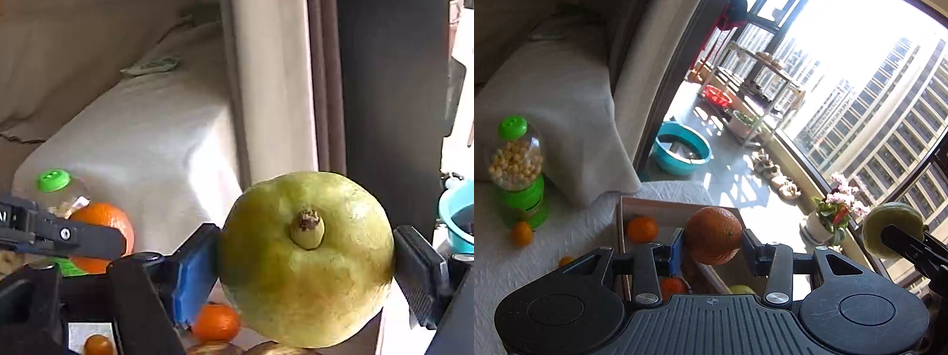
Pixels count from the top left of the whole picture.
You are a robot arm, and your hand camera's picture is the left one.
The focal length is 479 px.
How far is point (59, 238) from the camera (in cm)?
19.6
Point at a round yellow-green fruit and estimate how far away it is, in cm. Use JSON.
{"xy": [306, 259], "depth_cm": 11.0}
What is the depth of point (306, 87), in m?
0.63
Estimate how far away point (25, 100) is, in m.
1.11
